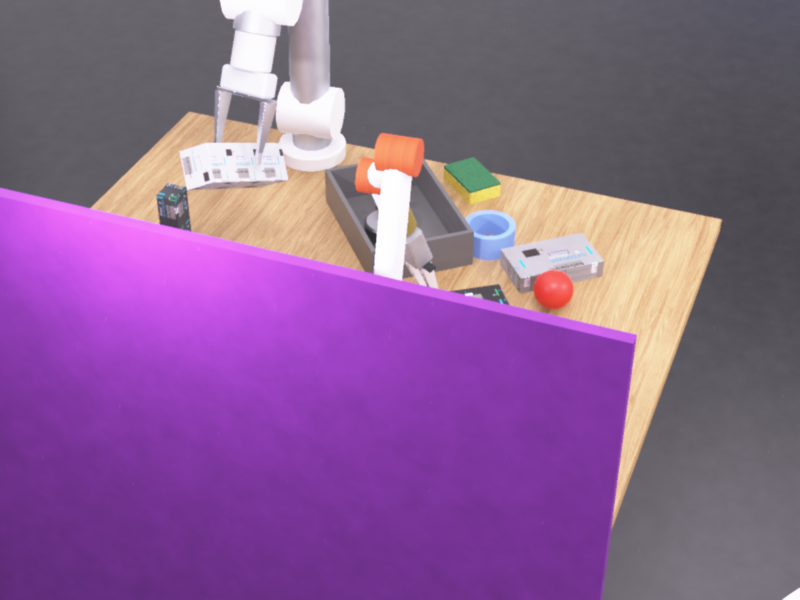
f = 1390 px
Ranking the box @ (232,166) and the sponge @ (472,180) by depth, the farther comes out as the sponge.
Between the box @ (232,166) and the spot at pixel (581,79), the distance is 2.6 m.
Relative to the spot at pixel (521,373), the spot at pixel (715,226) is further back by 0.8 m.
In camera coordinates, the spot at pixel (606,251) has a depth of 2.7 m.
